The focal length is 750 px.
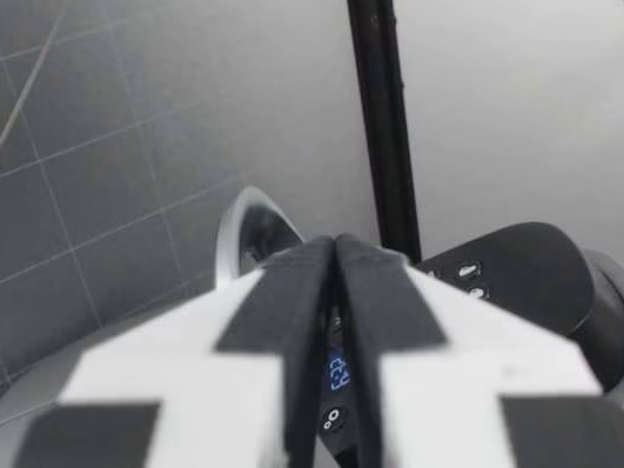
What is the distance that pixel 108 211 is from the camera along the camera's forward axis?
0.382 m

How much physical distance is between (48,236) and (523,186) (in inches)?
14.15

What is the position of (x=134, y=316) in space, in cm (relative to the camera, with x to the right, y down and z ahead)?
(-9.6, 4.5, 41.1)

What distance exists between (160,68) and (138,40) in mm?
18

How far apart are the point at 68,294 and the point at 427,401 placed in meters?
0.350

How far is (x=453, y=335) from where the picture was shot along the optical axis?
0.237 ft

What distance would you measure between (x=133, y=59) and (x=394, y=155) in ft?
0.593

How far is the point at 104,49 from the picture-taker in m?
0.352

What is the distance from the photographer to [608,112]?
0.619m

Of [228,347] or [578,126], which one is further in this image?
[578,126]

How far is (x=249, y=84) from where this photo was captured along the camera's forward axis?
0.409 m

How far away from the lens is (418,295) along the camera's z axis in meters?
0.086

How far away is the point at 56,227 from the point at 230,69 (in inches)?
4.74

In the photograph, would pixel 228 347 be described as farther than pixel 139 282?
No

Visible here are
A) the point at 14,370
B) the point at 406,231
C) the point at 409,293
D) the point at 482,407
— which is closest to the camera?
the point at 482,407

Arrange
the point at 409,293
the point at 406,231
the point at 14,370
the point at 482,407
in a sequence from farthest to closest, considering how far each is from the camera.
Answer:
the point at 406,231 > the point at 14,370 > the point at 409,293 > the point at 482,407

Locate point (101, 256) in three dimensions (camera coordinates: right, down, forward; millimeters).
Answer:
(-108, 12, 388)

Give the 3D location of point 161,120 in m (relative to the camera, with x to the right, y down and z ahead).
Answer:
(-0.076, -0.058, 0.383)

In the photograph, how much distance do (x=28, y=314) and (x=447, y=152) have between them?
0.284 m

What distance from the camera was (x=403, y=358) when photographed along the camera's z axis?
0.219 feet

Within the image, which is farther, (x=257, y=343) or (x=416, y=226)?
(x=416, y=226)

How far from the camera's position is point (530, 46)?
533mm

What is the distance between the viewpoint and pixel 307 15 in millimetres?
418
